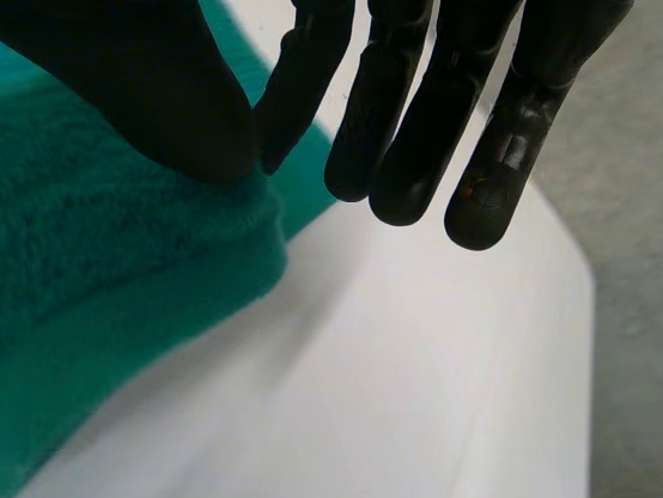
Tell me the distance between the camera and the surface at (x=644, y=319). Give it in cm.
The picture puts the surface at (x=644, y=319) at a depth of 62.7 cm.

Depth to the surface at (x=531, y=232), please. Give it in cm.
The distance between the camera and the surface at (x=531, y=232) comes out to 51.2 cm.

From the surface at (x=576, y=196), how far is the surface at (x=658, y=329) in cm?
The distance separating the surface at (x=576, y=196) and the surface at (x=658, y=329) is roughly 21.5 cm.

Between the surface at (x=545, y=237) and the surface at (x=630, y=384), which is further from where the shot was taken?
Between the surface at (x=630, y=384) and the surface at (x=545, y=237), the one lying at greater depth is the surface at (x=630, y=384).

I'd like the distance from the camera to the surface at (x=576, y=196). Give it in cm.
The depth of the surface at (x=576, y=196) is 59.6 cm.

